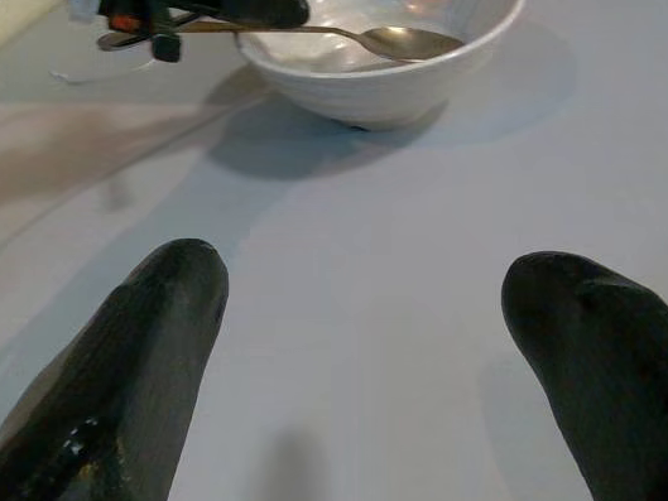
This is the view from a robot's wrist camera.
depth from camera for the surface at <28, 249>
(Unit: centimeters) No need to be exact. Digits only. 27
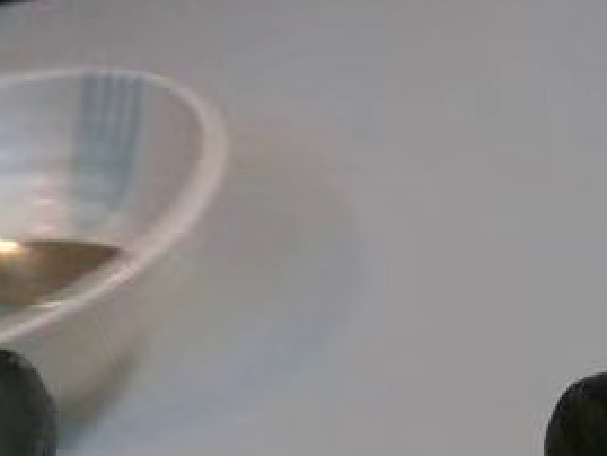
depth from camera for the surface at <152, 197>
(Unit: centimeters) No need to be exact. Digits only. 28
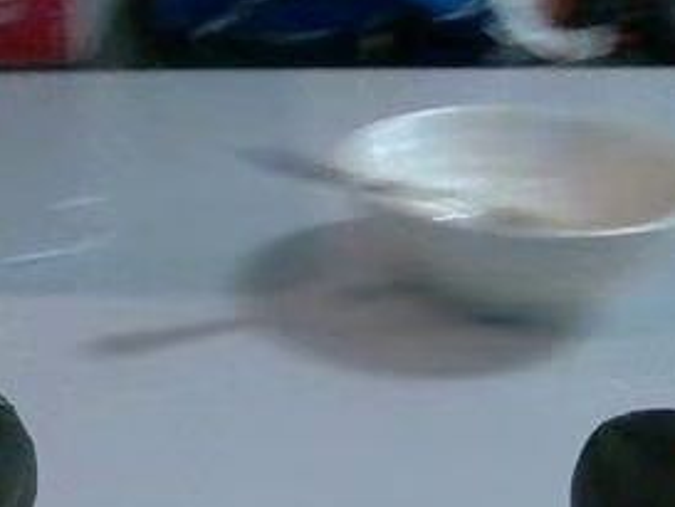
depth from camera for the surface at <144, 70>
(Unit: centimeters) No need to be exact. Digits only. 89
